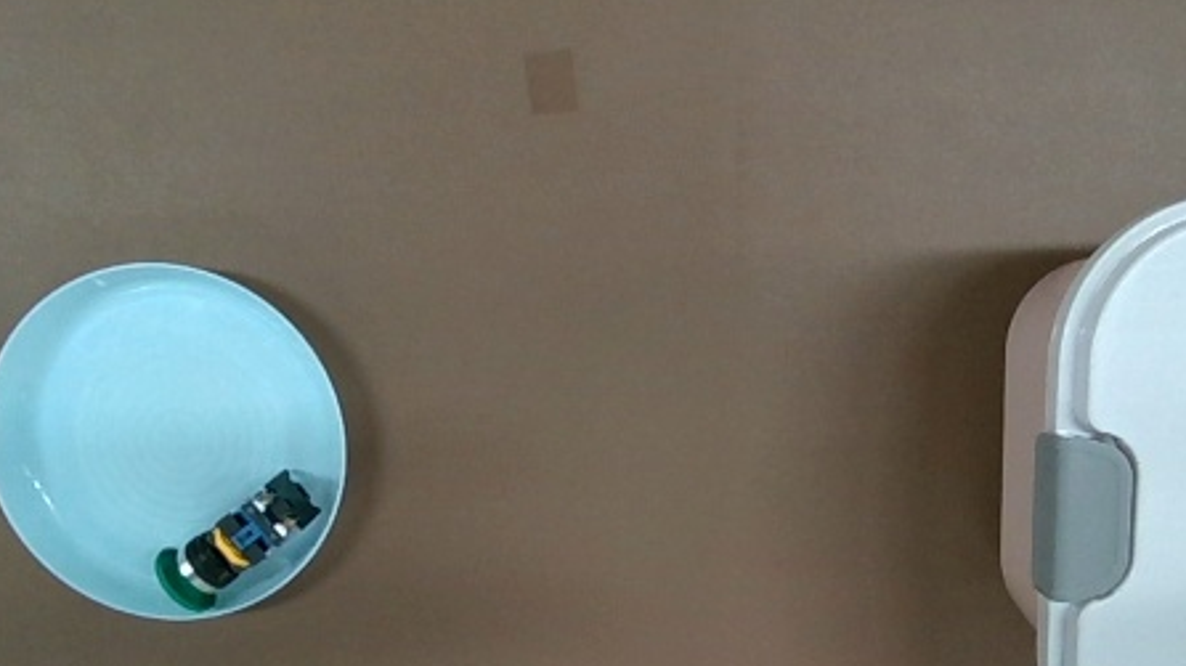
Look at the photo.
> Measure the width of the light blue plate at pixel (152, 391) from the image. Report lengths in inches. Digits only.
7.3
